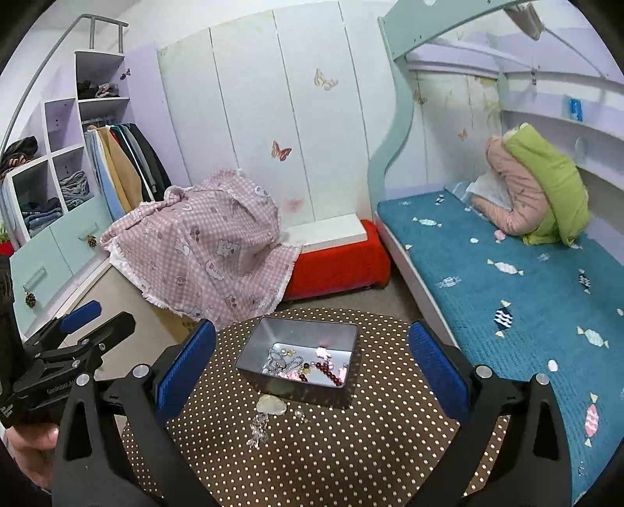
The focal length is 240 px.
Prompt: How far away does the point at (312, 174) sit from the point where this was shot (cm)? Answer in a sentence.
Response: The point at (312, 174) sits 142.5 centimetres from the camera.

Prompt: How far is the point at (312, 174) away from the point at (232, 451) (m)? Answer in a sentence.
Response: The point at (312, 174) and the point at (232, 451) sit about 1.421 metres from each other.

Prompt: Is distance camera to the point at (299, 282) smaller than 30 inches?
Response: No.

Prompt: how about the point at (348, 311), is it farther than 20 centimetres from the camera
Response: Yes.

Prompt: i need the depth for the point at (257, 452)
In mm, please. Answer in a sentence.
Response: Relative to the camera, the point at (257, 452) sits at a depth of 218 millimetres.

